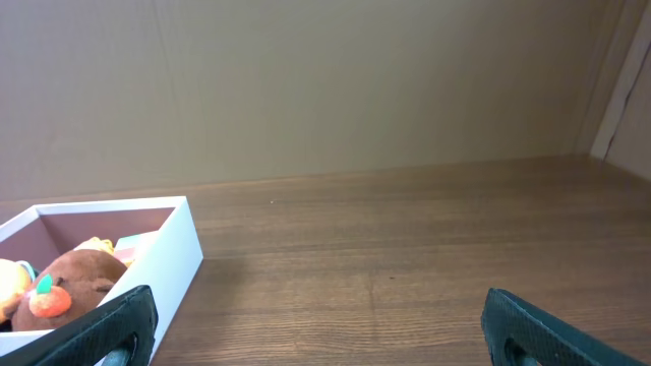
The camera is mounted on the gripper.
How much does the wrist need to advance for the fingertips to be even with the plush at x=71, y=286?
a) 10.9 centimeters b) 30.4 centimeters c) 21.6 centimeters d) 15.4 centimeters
d)
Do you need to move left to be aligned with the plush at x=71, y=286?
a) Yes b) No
a)
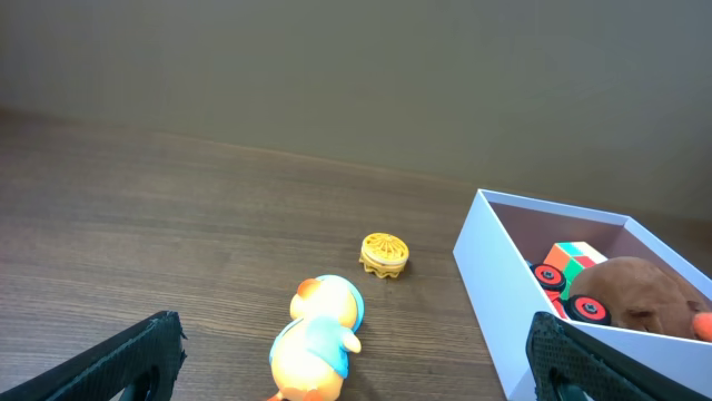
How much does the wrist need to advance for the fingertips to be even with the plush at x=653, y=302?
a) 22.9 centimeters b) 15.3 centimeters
b)
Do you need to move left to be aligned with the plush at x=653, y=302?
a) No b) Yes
a)
